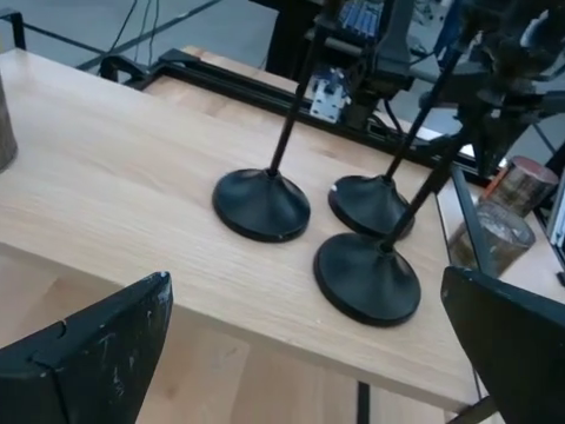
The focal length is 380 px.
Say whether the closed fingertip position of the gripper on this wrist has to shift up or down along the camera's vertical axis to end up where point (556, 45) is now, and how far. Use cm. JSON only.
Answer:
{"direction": "up", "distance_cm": 7.9}

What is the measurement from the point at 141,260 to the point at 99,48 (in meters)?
2.88

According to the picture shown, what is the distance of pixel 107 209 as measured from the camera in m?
0.22

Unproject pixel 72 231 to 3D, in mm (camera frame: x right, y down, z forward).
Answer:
(-115, 11, 202)

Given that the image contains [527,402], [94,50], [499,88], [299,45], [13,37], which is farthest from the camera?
[94,50]

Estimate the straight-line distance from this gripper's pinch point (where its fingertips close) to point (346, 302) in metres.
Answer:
0.11

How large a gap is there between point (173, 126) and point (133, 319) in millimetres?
252

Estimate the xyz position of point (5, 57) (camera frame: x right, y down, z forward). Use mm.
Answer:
(-238, -133, 316)

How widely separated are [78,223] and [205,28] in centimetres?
322.5

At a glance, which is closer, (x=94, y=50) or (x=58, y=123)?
(x=58, y=123)

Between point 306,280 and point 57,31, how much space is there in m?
3.13

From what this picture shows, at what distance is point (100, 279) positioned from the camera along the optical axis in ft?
0.61

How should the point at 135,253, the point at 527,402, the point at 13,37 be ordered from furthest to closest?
the point at 13,37, the point at 135,253, the point at 527,402

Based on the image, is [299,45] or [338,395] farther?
[299,45]

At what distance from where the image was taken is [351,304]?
21.1 cm

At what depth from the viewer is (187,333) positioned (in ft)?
1.10

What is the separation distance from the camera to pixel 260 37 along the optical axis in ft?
10.50

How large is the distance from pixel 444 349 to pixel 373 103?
56.0 cm

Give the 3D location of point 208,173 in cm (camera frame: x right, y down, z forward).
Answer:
(-5.4, -2.8, 27.5)

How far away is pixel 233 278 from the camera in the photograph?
21.0 cm

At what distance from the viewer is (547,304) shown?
0.259ft

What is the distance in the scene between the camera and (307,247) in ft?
0.81

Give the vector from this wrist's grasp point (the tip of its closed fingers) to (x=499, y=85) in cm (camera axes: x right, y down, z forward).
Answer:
(8.1, -7.1, 4.6)

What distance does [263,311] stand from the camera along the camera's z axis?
20.0cm

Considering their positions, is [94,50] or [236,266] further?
[94,50]

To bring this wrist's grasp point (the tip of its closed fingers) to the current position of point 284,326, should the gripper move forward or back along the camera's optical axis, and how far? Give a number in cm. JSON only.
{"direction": "forward", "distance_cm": 8.7}

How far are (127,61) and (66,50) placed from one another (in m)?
2.28
